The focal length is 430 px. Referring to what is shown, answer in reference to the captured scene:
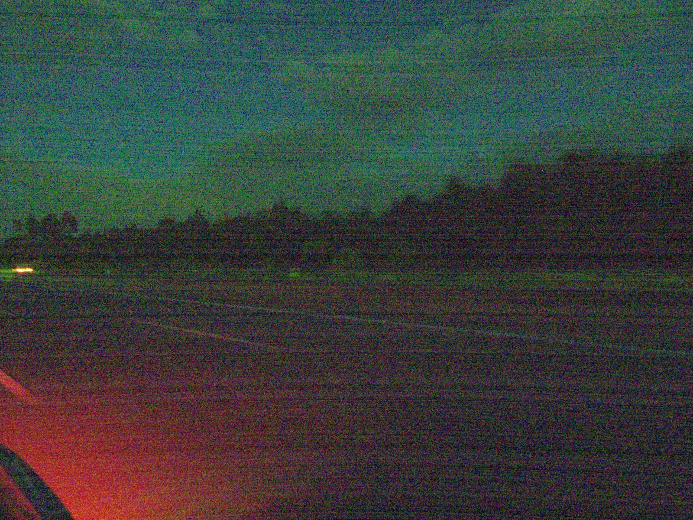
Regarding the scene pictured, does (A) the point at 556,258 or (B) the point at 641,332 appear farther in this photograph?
(A) the point at 556,258

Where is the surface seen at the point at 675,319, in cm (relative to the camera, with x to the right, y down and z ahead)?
(599, 105, 761)

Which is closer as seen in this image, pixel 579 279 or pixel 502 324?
pixel 502 324

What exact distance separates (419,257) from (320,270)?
13.2 meters

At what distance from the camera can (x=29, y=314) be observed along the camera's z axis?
15.3 meters

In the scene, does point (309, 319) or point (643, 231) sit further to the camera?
point (643, 231)

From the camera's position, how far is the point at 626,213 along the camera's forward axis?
41003mm

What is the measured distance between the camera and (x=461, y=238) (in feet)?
159

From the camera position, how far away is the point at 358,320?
36.8 ft

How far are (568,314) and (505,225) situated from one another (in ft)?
155

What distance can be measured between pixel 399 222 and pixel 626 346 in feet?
190

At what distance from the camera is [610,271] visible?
1117 inches

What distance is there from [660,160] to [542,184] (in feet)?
35.6

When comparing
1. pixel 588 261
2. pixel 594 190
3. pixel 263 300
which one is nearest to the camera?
pixel 263 300

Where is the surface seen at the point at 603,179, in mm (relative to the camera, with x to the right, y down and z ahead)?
(25422, -7752, 41582)

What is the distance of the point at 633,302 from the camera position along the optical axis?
26.6 feet

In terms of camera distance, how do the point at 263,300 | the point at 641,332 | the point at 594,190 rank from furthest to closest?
the point at 594,190 → the point at 263,300 → the point at 641,332

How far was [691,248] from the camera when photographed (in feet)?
104

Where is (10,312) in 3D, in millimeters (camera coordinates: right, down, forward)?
(-11961, 1819, 16011)

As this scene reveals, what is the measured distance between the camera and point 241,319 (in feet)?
39.3

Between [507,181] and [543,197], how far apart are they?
170 inches

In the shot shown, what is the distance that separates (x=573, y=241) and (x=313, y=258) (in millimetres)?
29912

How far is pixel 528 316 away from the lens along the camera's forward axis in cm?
942
